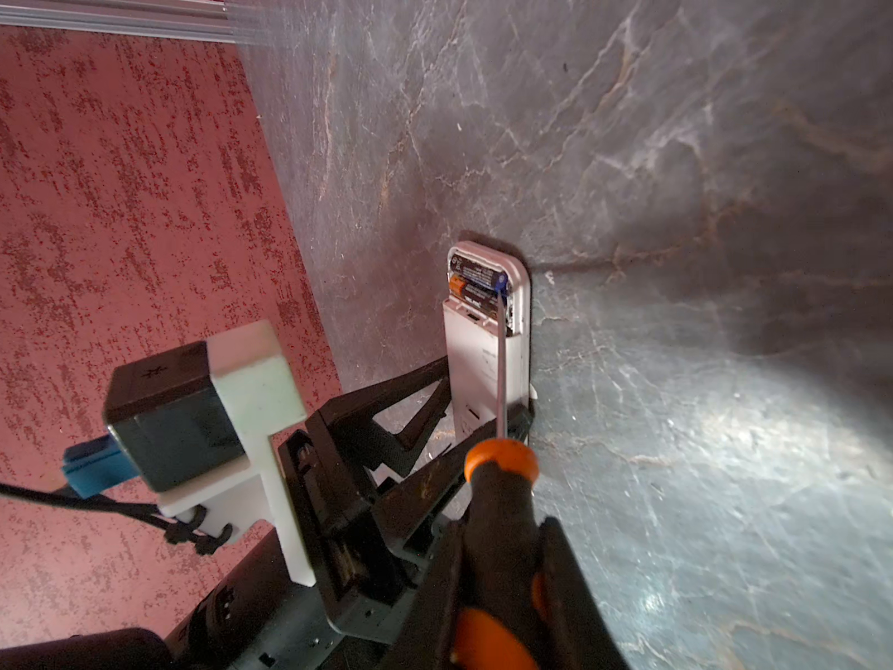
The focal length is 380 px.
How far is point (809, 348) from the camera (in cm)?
8.9
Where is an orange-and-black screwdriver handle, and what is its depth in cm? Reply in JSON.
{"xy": [500, 631], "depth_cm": 6.2}
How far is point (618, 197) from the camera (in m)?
0.118
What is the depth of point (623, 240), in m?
0.121
